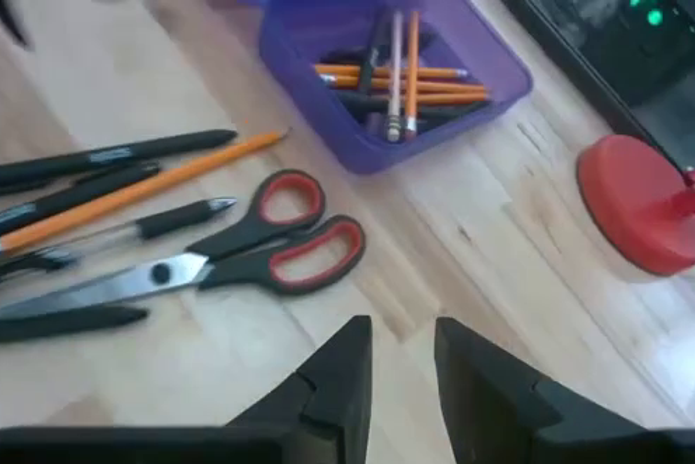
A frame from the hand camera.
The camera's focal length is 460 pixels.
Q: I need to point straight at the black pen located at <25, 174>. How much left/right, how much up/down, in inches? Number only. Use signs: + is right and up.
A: [-6.7, +0.7]
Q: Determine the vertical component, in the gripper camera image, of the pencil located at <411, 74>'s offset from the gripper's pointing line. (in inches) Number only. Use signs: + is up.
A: +2.5
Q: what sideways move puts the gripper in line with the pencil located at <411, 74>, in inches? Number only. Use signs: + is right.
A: +0.9
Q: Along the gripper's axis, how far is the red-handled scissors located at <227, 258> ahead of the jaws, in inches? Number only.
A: 5.1
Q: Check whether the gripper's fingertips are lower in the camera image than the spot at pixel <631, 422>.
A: no
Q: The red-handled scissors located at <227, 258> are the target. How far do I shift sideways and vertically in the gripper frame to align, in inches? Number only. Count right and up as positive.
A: [-3.3, -1.2]
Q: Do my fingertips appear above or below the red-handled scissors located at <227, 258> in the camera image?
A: below
